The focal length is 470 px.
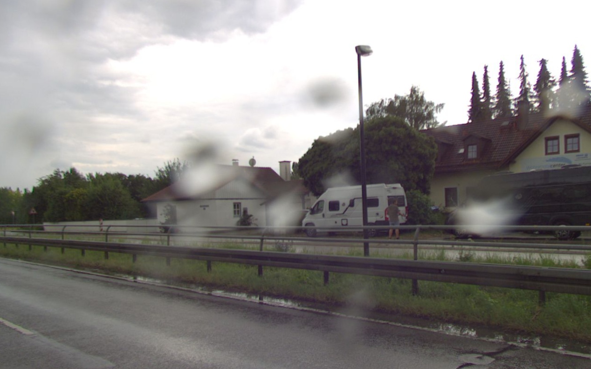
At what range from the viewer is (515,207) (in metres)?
18.4

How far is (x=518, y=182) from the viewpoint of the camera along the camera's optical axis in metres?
18.4

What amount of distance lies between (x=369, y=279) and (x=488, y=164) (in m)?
25.4

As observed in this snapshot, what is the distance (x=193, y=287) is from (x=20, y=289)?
3785 millimetres

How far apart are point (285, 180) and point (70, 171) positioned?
30.6 m

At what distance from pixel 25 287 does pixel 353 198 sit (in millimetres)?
15801

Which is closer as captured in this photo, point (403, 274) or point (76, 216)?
point (403, 274)

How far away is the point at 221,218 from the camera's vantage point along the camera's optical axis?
38101mm

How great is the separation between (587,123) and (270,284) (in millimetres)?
29536

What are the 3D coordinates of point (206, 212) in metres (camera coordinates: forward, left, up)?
(37.72, 7.12, -2.24)

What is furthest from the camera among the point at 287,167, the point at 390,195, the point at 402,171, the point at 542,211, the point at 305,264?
the point at 287,167

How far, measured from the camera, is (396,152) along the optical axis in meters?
26.9

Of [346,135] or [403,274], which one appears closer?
[403,274]

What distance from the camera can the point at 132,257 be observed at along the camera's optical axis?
16.5 metres

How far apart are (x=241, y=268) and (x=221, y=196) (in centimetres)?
2625

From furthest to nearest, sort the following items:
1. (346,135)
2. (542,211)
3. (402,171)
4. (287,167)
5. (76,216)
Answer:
(287,167)
(76,216)
(346,135)
(402,171)
(542,211)

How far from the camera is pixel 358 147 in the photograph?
26773mm

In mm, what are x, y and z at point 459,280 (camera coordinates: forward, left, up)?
(6799, -2456, -1392)

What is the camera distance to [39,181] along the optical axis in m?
61.0

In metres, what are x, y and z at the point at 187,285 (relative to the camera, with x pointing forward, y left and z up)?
(11.04, 2.57, -2.33)

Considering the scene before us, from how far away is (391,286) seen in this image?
824 centimetres

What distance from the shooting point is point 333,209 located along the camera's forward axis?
82.1 ft

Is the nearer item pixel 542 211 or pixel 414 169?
pixel 542 211
